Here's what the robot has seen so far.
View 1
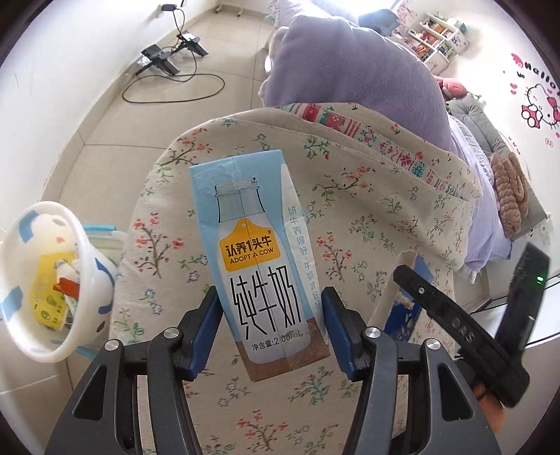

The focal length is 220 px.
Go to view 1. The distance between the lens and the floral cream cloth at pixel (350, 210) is 270 millimeters.
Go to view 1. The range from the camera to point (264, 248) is 98 millimeters.
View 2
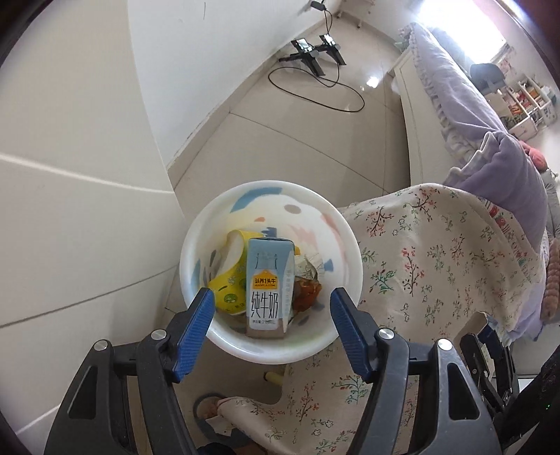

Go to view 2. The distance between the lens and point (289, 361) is 174 millimeters.
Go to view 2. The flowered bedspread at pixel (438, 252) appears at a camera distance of 245 millimeters.
